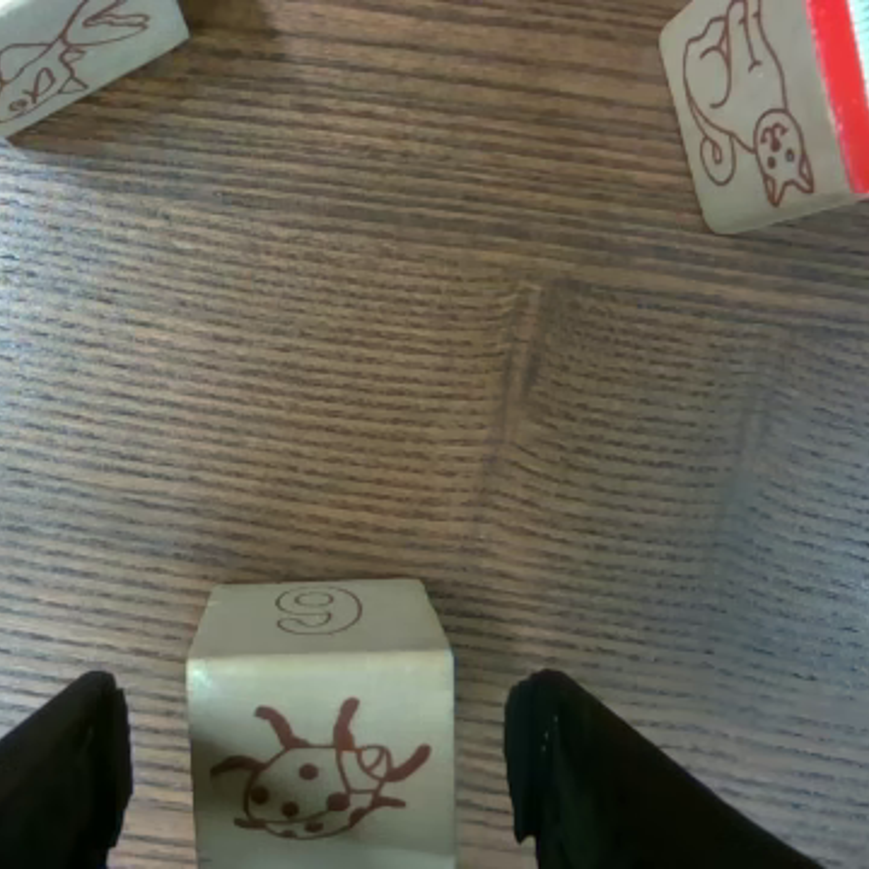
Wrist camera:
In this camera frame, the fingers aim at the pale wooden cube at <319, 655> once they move up.
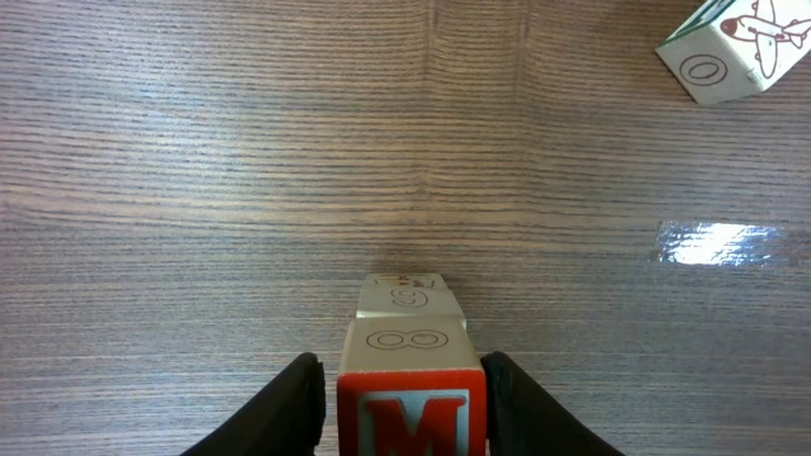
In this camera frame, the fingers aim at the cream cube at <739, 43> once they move up.
